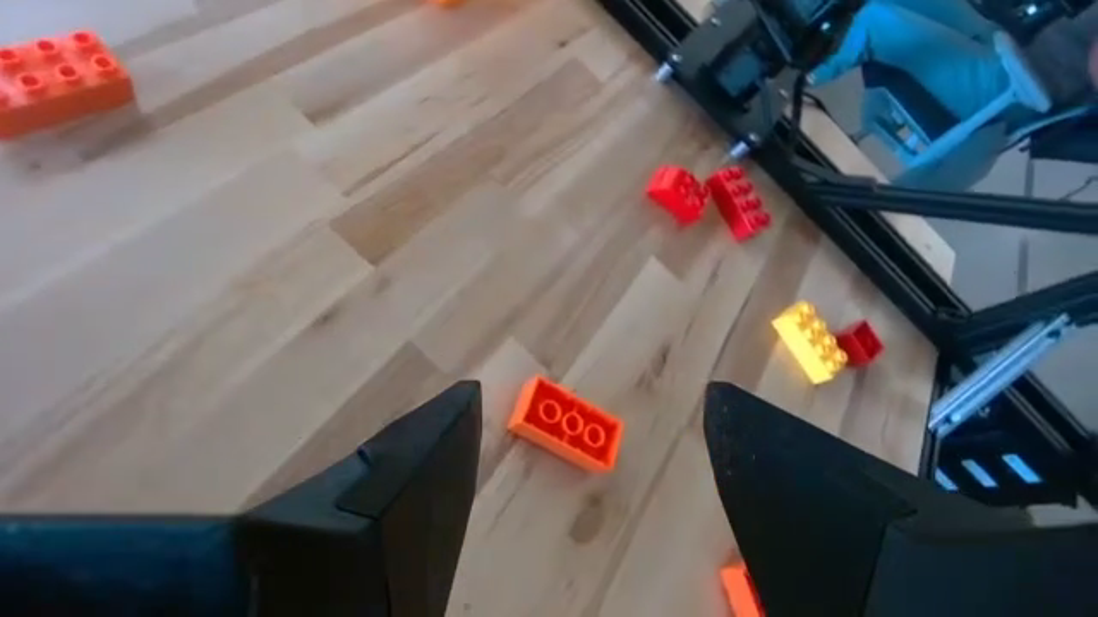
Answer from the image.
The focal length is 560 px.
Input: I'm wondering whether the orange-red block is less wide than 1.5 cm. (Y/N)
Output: N
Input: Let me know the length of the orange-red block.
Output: I make the orange-red block about 7 cm.
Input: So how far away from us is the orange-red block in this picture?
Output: Approximately 33 cm.
